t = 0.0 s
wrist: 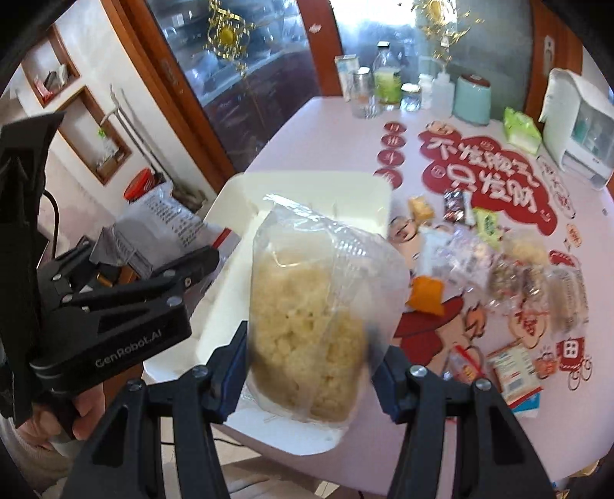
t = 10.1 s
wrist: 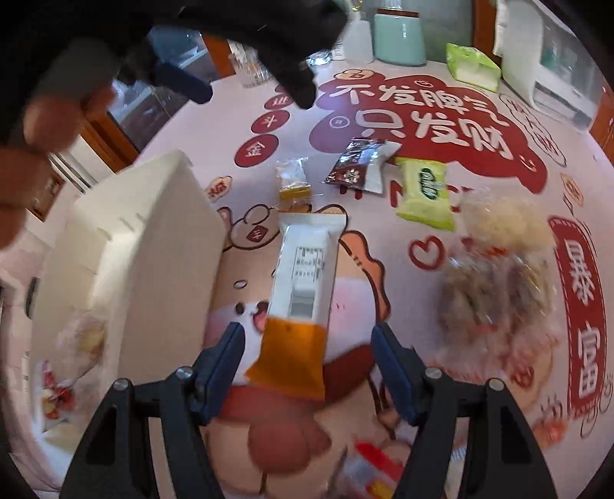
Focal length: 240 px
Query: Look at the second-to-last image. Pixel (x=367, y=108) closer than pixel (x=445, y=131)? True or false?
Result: False
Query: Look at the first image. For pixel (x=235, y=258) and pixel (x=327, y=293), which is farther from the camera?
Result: pixel (x=235, y=258)
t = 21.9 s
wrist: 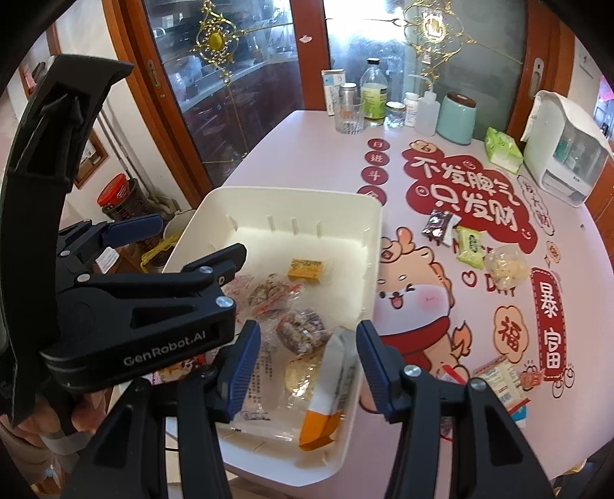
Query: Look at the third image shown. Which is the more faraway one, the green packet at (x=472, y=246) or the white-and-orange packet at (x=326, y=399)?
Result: green packet
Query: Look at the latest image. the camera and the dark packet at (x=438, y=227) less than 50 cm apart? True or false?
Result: True
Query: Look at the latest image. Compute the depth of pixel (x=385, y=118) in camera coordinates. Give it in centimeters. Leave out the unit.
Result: 54.3
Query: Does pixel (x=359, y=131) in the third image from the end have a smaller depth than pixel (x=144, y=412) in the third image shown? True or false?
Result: False
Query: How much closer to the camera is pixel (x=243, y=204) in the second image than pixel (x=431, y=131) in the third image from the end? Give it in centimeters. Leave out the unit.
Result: 22.4
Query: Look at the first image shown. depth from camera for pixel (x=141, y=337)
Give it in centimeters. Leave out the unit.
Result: 7.7
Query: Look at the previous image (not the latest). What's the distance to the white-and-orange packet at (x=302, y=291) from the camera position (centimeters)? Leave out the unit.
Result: 14.5
